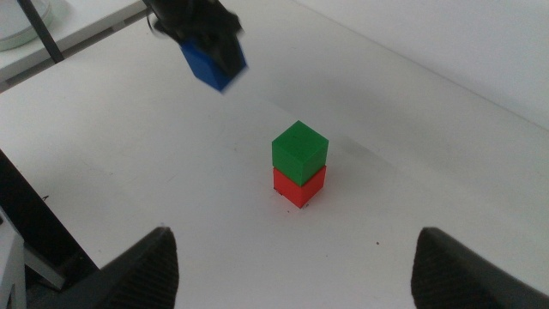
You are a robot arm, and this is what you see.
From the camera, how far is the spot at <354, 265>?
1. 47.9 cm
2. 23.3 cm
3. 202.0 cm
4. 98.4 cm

1

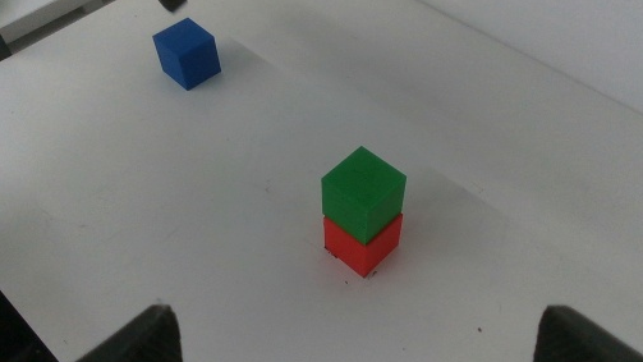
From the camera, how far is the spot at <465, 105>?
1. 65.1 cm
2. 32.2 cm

1

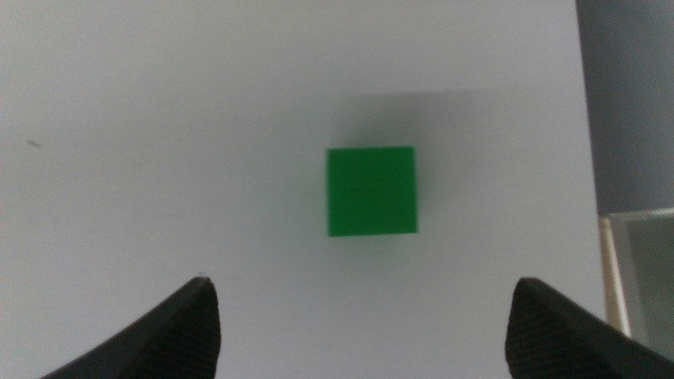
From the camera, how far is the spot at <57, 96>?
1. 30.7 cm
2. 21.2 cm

1

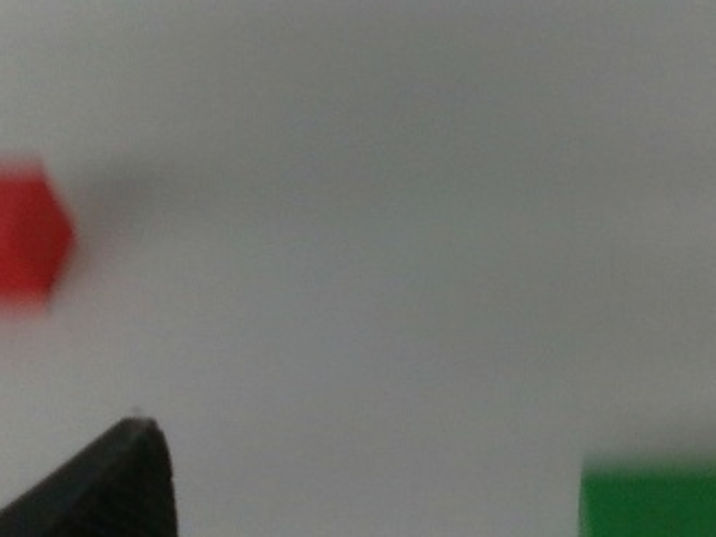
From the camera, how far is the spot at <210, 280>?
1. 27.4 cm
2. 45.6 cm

2

